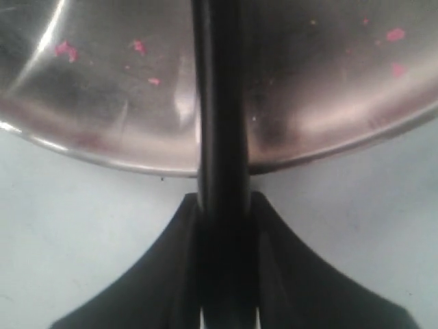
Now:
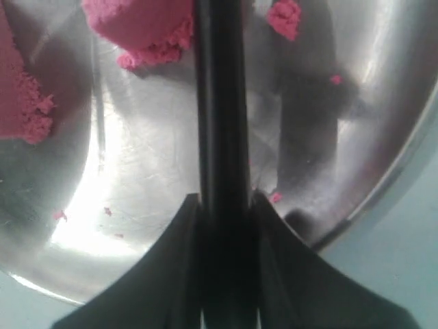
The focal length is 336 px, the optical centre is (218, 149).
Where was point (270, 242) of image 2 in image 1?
on the gripper
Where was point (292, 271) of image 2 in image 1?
on the gripper
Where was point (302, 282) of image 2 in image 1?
on the gripper
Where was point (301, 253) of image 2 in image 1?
on the gripper
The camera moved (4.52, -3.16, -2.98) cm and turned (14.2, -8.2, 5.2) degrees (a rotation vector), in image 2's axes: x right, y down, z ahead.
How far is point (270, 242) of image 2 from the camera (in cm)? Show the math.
Same point in image 1: it moves with the camera, so can't triangulate
Depth ≈ 8.6 cm
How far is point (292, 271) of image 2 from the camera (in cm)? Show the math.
Same point in image 1: it moves with the camera, so can't triangulate
Depth ≈ 7.3 cm
